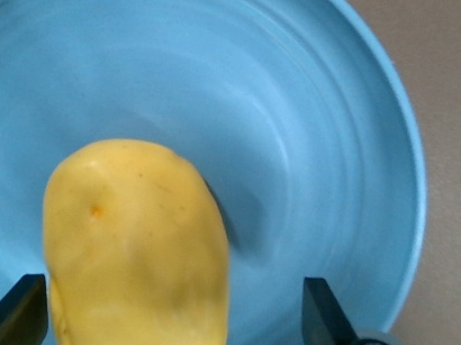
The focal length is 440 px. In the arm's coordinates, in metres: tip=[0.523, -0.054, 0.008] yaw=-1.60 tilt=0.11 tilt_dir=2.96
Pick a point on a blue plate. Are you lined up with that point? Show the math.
Blue plate: at (73, 26)
Spot straight below the gripper: (178, 287)
Offset right in the image ~ -0.033 m
Offset up in the image ~ 0.096 m
Image right, in the arm's axes = (cos(yaw), sin(yaw)) = (cos(-1.60), sin(-1.60)) = (-0.029, -1.000)
Image up, in the arm's axes = (-sin(yaw), cos(yaw)) = (1.000, -0.029)
Move = offset right * image right + offset up * image up = -0.033 * (-0.029, -1.000) + 0.096 * (1.000, -0.029) = (0.097, 0.030) m
Goal = tip + move = (0.523, -0.054) + (0.097, 0.030) = (0.620, -0.024) m
Length of the move = sqrt(0.097**2 + 0.030**2) = 0.102 m
Lined up (within 0.02 m)? 0.102 >= 0.02, so no
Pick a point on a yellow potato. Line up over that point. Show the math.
Yellow potato: at (138, 255)
Spot straight below the gripper: (178, 287)
Offset right in the image ~ -0.008 m
Offset up in the image ~ 0.032 m
Image right, in the arm's axes = (cos(yaw), sin(yaw)) = (cos(-1.60), sin(-1.60)) = (-0.029, -1.000)
Image up, in the arm's axes = (-sin(yaw), cos(yaw)) = (1.000, -0.029)
Move = offset right * image right + offset up * image up = -0.008 * (-0.029, -1.000) + 0.032 * (1.000, -0.029) = (0.032, 0.007) m
Goal = tip + move = (0.523, -0.054) + (0.032, 0.007) = (0.555, -0.047) m
Length of the move = sqrt(0.032**2 + 0.007**2) = 0.033 m
Lined up before the move (within 0.02 m)? 0.033 >= 0.02, so no
